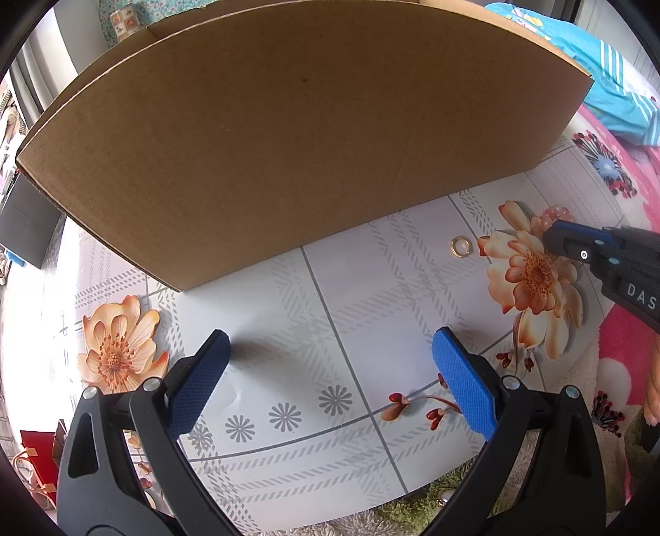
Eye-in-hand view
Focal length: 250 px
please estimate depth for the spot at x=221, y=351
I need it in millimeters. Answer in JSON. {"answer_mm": 100}
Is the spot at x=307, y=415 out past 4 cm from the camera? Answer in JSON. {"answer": true}
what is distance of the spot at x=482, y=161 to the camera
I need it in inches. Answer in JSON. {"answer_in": 5}
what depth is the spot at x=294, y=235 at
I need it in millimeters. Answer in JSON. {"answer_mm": 120}
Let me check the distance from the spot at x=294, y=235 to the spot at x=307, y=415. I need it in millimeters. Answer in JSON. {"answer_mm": 86}
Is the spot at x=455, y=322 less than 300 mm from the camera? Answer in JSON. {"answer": true}
